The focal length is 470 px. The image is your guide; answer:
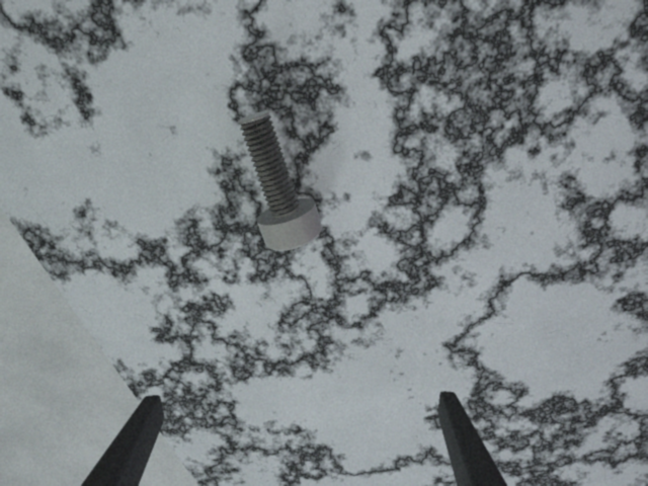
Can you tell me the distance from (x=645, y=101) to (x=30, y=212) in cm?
31.8

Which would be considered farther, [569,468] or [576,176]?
[569,468]

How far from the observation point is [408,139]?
234mm

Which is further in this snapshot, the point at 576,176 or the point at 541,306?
the point at 541,306

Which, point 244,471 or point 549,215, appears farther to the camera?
point 244,471

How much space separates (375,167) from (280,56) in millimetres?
70

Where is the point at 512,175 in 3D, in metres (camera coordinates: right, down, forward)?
(0.096, -0.034, 0.240)

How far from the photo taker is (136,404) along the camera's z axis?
317 mm

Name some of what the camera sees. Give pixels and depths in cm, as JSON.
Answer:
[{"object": "bolt", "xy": [287, 212], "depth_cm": 22.9}]

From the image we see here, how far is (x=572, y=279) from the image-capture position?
265 millimetres

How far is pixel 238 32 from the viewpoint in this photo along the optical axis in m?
0.215

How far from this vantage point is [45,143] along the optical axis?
240mm

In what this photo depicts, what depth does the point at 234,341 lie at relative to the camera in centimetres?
29.0

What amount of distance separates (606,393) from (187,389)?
269 mm

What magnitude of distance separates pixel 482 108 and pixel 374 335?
0.142 metres

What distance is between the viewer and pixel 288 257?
0.264 m

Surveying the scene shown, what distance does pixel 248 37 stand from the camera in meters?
0.216

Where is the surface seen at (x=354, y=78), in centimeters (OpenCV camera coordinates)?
(1.5, -7.8, 22.2)
